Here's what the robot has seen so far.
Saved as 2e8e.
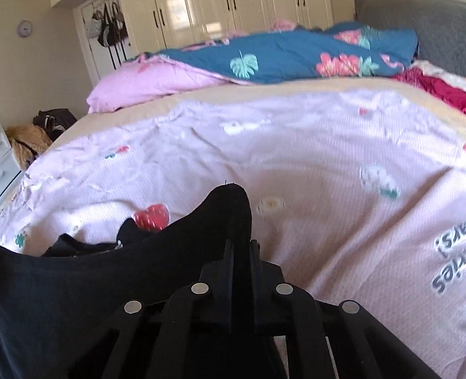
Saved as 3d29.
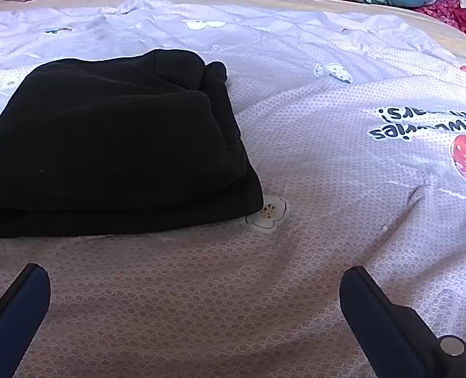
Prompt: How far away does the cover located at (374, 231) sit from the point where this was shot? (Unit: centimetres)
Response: 23

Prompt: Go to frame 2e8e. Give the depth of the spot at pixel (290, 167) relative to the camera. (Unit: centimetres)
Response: 29

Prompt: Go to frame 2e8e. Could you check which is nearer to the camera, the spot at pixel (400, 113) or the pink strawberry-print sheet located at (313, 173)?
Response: pink strawberry-print sheet located at (313, 173)

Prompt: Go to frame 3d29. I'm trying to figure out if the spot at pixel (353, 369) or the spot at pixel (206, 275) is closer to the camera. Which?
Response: spot at pixel (353, 369)

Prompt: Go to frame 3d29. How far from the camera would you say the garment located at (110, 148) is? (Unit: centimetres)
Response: 22

